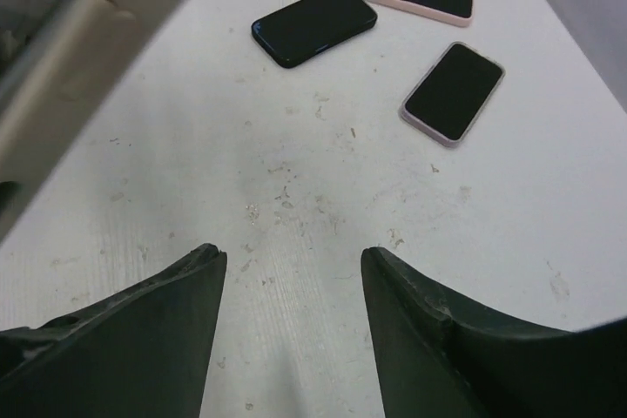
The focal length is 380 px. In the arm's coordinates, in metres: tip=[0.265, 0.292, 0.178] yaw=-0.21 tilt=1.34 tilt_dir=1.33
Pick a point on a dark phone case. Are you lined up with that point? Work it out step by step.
Dark phone case: pixel (285, 63)
Spot straight below the gripper: (271, 327)
Error right in the picture ≈ 0.006 m
Error up in the picture ≈ 0.283 m
Picture right, in the arm's axes = (cos(yaw), sin(yaw)) = (cos(-0.21), sin(-0.21)) = (0.978, -0.208)
Picture up, in the arm's axes = (-sin(yaw), cos(yaw)) = (0.208, 0.978)
Move = error right × picture right + error up × picture up = 0.006 × (0.978, -0.208) + 0.283 × (0.208, 0.978) = (0.065, 0.276) m
Goal = tip + move = (0.265, 0.292) + (0.065, 0.276) = (0.330, 0.568) m
Distance to move = √(0.065² + 0.276²) = 0.284 m
Lined up (within 0.02 m)? 0.284 ≥ 0.02, so no
